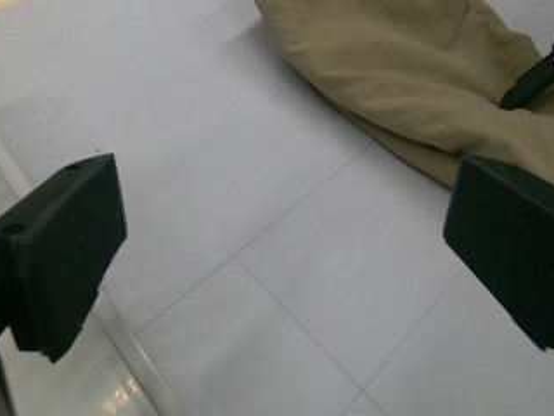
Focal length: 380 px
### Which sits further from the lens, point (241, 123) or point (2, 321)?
Point (241, 123)

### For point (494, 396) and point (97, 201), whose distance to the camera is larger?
Point (494, 396)

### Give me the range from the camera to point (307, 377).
17.8 cm

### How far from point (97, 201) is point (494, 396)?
19.7 cm

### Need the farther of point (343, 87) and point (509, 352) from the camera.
Point (343, 87)

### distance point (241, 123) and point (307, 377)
16.3 cm

